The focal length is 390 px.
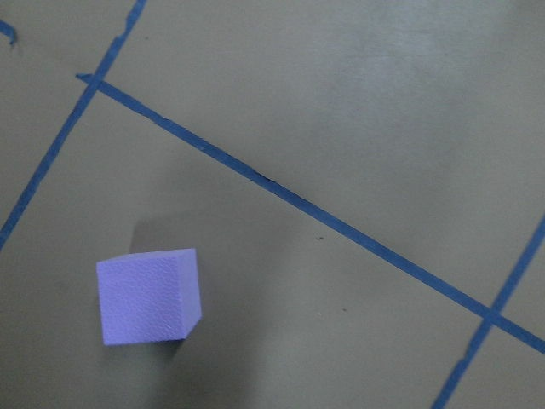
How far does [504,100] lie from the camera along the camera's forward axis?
33.8 centimetres

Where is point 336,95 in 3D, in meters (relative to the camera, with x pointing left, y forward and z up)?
(-0.055, 0.343, 0.094)

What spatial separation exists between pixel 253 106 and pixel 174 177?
3.64 inches

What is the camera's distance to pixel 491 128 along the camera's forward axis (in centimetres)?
33.8

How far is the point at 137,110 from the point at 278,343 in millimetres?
239

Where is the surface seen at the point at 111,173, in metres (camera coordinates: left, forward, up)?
(0.143, 0.348, 0.026)

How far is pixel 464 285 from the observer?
0.337 metres

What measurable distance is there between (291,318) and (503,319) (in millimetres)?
181

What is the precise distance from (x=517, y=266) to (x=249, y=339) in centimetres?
23.7

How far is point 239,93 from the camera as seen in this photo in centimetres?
34.5

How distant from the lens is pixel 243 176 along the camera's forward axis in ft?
1.129

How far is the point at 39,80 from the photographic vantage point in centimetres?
35.1

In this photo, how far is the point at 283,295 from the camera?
13.44 inches

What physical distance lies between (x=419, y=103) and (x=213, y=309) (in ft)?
0.829

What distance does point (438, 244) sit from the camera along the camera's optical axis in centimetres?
33.8

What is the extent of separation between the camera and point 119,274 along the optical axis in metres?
0.286

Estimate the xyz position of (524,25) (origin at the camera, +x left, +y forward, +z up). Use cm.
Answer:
(-21.8, 33.9, 15.3)

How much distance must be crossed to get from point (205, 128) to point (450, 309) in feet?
0.864
